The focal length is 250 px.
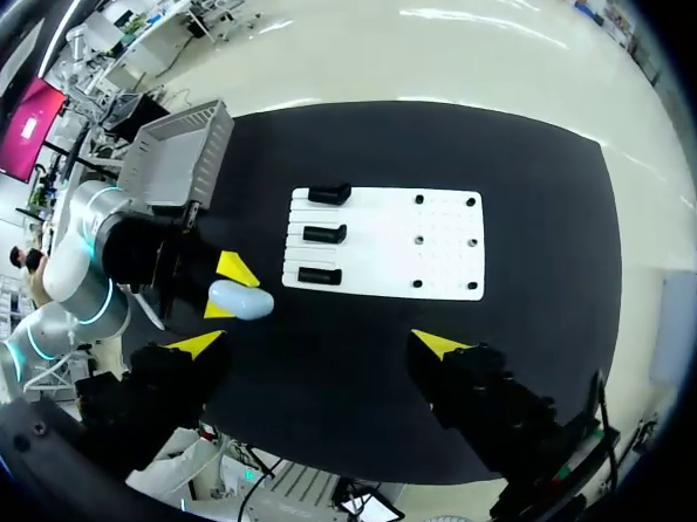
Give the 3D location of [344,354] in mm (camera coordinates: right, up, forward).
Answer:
(-3, -135, 341)

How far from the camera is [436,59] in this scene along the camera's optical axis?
1192mm

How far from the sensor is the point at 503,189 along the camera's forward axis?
326mm

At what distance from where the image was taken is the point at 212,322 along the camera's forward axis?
0.387 meters

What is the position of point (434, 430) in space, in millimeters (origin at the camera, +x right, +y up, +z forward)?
(137, -260, 299)

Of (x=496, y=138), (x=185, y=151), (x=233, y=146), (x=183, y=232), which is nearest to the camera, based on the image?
(x=183, y=232)

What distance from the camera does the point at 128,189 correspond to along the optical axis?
1.444ft

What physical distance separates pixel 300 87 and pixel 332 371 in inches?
66.89

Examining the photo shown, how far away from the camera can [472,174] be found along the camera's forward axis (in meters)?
0.338

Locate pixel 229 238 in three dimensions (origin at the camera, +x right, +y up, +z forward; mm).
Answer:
(-210, 39, 401)

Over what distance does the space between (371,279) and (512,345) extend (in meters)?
0.243

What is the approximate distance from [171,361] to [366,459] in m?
0.396

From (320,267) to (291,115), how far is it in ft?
1.011

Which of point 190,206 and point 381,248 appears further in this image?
point 381,248

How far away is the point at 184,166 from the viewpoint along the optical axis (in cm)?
46.4

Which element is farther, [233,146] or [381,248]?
[233,146]

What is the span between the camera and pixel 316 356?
348 mm

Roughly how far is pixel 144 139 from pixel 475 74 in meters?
1.807

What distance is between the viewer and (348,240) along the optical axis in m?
0.357

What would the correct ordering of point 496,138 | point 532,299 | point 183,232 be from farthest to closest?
point 496,138 > point 532,299 > point 183,232

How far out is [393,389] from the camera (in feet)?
1.056

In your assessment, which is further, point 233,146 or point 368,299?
point 233,146

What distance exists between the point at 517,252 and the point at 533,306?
87mm
